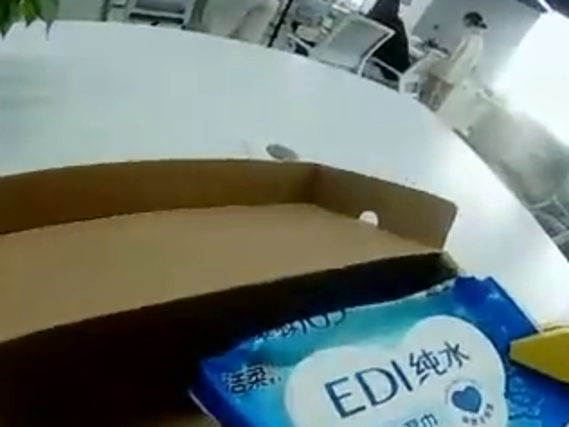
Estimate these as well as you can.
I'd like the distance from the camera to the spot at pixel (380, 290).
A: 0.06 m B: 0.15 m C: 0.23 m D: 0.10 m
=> C
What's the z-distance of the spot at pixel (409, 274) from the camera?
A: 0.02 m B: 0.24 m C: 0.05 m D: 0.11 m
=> B
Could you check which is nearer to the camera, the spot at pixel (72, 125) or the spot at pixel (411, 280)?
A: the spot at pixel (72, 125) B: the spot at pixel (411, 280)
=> B
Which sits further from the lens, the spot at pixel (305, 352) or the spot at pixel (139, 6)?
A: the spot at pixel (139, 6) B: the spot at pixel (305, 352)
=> A
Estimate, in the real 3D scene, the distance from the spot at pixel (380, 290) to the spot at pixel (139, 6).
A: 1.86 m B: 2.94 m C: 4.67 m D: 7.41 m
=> B
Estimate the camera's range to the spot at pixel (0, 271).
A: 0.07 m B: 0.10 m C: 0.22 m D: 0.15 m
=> D
